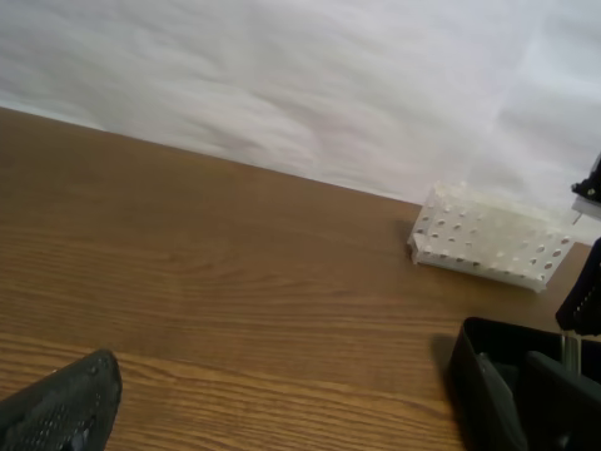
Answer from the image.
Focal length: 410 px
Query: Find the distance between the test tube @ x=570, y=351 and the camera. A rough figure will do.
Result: Looks like 340 millimeters.
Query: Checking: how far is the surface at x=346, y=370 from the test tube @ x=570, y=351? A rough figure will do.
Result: 197 millimeters
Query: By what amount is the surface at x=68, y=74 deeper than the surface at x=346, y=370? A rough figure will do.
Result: Estimated 242 millimeters.
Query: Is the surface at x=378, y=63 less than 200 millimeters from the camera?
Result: Nope.
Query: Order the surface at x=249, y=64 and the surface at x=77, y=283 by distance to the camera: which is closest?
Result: the surface at x=77, y=283
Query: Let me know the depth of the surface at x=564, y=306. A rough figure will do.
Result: It's 331 millimeters away.
